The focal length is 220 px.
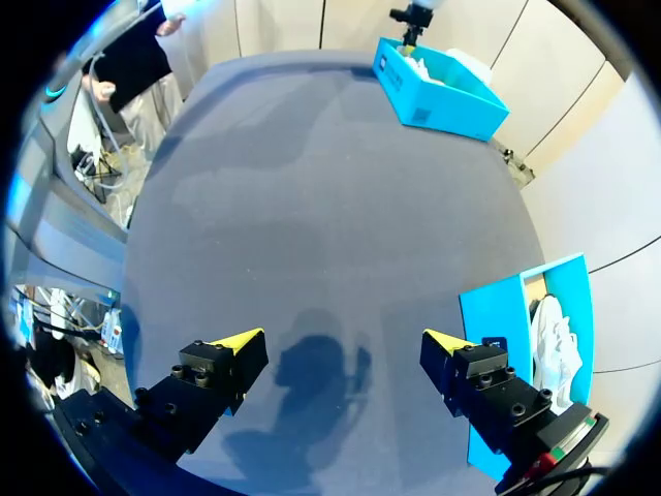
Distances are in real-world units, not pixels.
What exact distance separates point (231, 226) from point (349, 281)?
21.2 cm

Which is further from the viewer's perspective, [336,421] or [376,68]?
[376,68]

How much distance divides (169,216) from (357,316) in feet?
1.284

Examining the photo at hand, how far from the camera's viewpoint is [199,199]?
0.332 metres

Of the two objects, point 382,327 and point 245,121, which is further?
point 245,121

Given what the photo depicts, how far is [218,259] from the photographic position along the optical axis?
1.001 ft

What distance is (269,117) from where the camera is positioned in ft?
1.367

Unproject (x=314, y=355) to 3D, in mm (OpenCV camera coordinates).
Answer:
(-42, 143, 280)

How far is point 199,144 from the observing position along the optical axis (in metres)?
0.376

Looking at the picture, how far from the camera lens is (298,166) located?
1.231 feet

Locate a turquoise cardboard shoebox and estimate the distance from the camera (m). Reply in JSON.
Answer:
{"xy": [498, 321], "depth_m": 0.236}

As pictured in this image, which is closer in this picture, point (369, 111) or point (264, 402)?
point (264, 402)

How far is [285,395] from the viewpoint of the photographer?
0.256 m

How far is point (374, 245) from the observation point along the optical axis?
1.124 ft

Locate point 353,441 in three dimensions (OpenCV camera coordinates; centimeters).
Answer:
(1.4, 28.6, 24.0)

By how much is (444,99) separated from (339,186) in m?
0.334

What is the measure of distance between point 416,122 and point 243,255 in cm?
48.5

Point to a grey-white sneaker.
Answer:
[553, 342]

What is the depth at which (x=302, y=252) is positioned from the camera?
32.5cm
